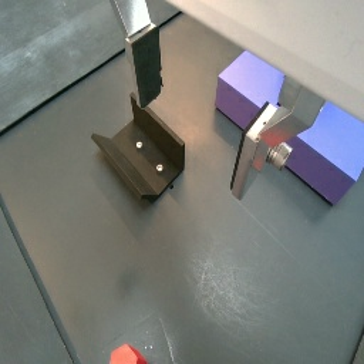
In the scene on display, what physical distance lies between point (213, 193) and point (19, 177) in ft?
1.023

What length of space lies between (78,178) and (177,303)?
21.1 centimetres

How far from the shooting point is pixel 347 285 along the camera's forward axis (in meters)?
0.282

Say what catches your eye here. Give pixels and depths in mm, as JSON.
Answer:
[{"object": "dark fixture", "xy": [140, 155], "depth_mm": 363}]

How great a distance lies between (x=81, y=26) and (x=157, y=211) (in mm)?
339

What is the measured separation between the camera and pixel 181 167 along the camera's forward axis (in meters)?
0.348

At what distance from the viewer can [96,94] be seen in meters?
0.435

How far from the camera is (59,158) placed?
36.9 centimetres

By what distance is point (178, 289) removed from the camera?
0.923 feet

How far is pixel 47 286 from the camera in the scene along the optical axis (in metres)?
0.283

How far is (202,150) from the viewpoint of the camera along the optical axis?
1.233ft

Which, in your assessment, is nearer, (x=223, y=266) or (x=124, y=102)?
(x=223, y=266)

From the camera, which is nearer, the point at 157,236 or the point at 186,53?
the point at 157,236

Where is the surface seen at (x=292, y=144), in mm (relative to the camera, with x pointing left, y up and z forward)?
(-171, 42, 330)

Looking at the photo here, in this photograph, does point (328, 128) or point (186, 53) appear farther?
point (186, 53)

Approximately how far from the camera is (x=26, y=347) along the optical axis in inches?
8.93

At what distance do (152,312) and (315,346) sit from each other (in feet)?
0.627

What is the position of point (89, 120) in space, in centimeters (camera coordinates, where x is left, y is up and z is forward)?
(16.4, 8.5, 40.6)
